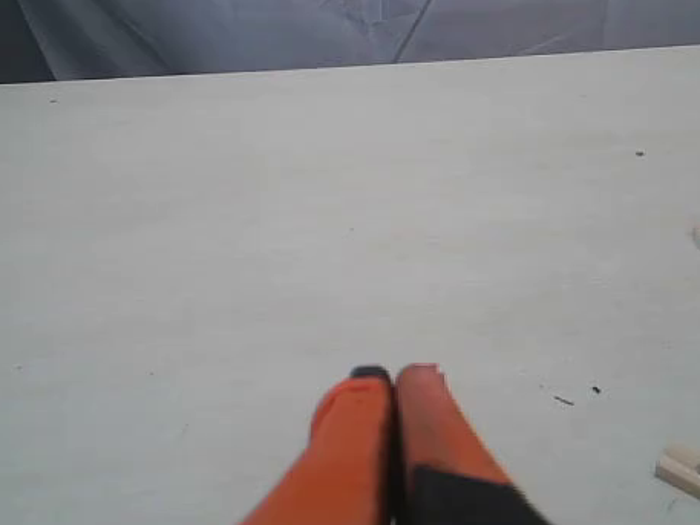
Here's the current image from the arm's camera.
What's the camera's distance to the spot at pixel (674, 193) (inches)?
About 19.5 inches

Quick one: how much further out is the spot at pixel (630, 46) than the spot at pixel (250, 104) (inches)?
About 8.2 inches

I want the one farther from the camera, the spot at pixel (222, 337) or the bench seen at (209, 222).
The bench seen at (209, 222)

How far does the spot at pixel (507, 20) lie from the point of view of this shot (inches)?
About 31.7 inches

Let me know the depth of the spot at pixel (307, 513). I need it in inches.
About 3.1 inches

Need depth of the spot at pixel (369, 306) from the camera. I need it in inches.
About 16.3 inches

